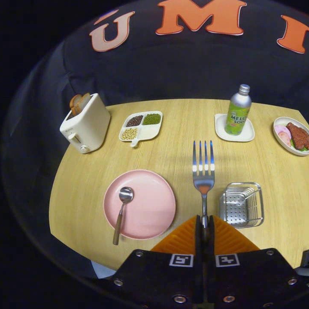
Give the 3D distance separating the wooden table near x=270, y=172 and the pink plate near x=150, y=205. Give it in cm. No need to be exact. Best guess: 35 cm.
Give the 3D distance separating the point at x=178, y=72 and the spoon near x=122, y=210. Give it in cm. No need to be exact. Best guess: 66 cm.
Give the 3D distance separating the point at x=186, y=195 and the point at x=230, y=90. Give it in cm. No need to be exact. Best guess: 58 cm.
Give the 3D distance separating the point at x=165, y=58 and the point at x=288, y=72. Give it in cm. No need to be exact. Best guess: 57 cm.
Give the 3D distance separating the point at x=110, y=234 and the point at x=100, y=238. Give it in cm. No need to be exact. Best guess: 4 cm.
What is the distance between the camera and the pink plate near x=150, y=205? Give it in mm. Maybe 346 mm.
